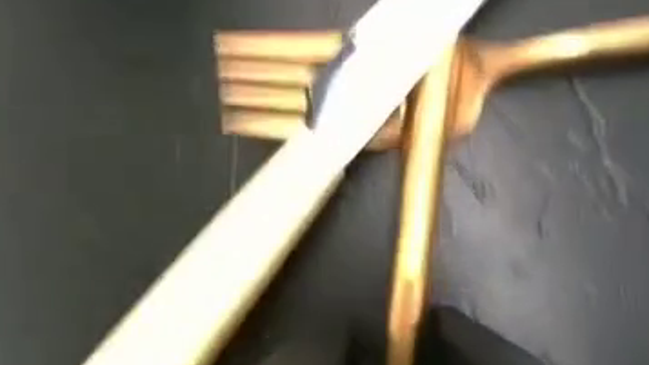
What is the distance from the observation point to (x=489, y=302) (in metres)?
0.103

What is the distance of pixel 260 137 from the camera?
0.368ft

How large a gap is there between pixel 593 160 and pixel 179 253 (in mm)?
78

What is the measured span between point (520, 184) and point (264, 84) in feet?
0.167

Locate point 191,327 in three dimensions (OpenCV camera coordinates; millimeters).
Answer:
(-21, 23, 94)

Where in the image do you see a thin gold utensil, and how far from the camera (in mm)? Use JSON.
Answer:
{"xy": [417, 191], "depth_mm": 101}

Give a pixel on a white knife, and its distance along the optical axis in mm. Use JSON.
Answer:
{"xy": [273, 213], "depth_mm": 97}

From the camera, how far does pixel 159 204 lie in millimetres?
112

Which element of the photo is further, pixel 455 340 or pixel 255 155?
pixel 255 155

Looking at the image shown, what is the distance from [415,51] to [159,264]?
0.060 metres

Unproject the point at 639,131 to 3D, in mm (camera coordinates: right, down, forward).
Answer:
(57, -9, 107)

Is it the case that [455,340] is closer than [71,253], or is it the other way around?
[455,340]

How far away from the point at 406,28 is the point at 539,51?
0.025 metres

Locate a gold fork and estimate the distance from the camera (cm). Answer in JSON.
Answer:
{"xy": [275, 84], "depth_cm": 11.3}

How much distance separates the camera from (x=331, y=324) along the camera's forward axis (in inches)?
4.05

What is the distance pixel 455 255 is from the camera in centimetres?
10.5

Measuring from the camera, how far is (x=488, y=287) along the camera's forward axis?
0.340 feet

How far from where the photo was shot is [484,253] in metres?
0.105

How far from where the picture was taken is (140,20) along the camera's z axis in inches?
4.70
